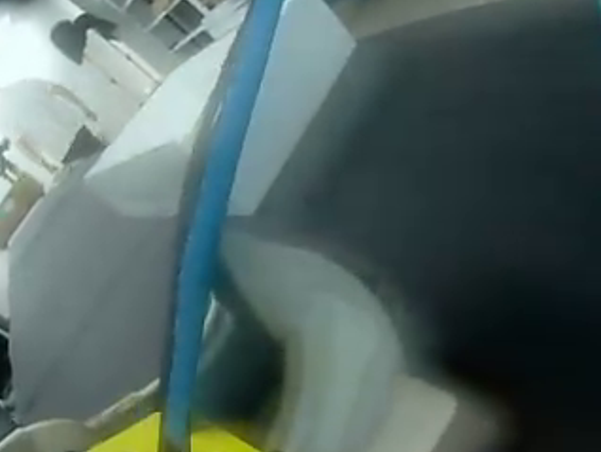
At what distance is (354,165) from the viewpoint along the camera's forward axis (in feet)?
1.065

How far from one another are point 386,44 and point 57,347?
59.9 cm

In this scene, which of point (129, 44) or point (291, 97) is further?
point (129, 44)

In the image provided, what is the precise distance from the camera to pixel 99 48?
160.31 inches

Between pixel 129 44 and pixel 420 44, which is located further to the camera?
pixel 129 44

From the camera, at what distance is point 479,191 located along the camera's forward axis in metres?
0.229

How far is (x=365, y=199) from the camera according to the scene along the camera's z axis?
0.951ft

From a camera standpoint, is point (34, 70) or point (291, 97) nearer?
point (291, 97)

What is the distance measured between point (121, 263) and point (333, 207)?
0.346 metres

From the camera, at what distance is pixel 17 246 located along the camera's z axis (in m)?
1.676

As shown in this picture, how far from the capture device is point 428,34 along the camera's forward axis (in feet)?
1.271

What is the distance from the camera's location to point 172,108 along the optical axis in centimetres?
44.3

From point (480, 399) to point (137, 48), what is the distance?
5.256m

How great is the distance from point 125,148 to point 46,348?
34.3 cm

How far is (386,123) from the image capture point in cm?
33.4

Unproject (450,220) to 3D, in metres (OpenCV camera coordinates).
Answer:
(0.092, -0.005, 0.231)

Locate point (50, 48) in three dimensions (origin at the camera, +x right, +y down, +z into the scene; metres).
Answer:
(-2.703, -2.198, 3.656)

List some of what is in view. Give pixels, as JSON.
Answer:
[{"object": "insole", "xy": [220, 174]}]
